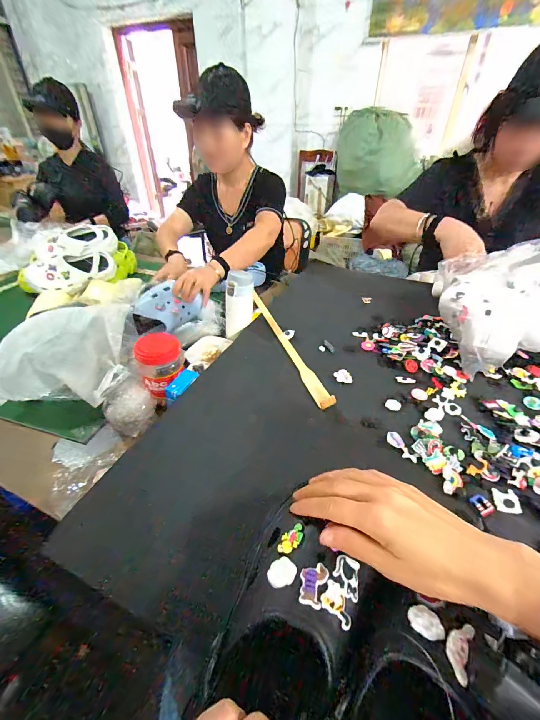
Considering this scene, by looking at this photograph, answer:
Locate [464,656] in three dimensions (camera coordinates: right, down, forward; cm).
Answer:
(13.2, 20.1, 20.6)

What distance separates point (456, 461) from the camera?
41.4 centimetres

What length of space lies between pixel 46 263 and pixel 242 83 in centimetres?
81.3

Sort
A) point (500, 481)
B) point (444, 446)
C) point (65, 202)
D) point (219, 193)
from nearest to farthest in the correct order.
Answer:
1. point (500, 481)
2. point (444, 446)
3. point (219, 193)
4. point (65, 202)

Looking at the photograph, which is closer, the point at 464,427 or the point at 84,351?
the point at 464,427

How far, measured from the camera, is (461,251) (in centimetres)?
68.1

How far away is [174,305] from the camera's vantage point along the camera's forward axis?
78.2 centimetres

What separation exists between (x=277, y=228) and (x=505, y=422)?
0.785m

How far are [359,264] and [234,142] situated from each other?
5.422ft

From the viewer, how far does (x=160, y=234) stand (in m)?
1.083

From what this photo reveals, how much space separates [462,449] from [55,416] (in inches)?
30.12

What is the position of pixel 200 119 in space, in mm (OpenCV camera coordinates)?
(-211, -731, 921)

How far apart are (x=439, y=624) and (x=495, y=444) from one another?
0.306 meters

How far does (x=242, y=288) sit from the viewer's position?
0.672 meters

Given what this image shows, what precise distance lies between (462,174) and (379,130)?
5.959 ft

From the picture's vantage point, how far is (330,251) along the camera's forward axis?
253.8cm

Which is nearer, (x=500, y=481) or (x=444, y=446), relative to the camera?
(x=500, y=481)

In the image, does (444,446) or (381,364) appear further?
(381,364)

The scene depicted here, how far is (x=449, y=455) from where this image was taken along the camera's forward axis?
0.423 meters

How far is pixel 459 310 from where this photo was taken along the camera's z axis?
0.582m

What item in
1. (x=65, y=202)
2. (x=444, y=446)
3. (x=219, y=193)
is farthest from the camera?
(x=65, y=202)

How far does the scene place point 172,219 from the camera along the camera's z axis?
109.0cm

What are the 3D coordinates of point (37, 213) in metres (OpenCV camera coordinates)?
(-0.902, -0.570, 1.177)
